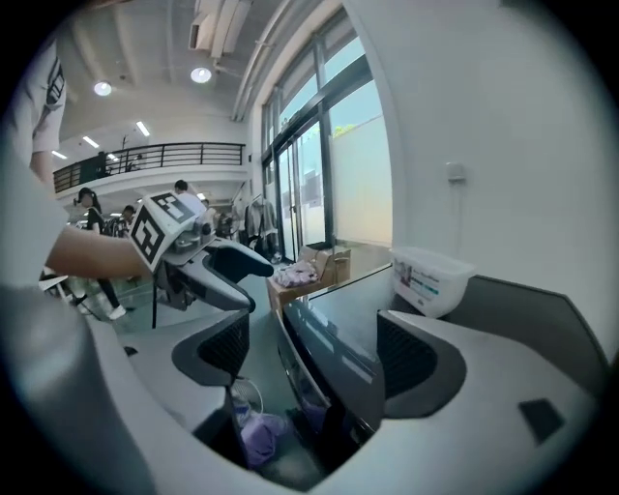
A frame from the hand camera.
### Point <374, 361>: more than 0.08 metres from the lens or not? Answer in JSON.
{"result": true}

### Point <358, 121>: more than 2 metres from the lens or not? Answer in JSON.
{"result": false}

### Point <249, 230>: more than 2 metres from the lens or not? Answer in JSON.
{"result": true}

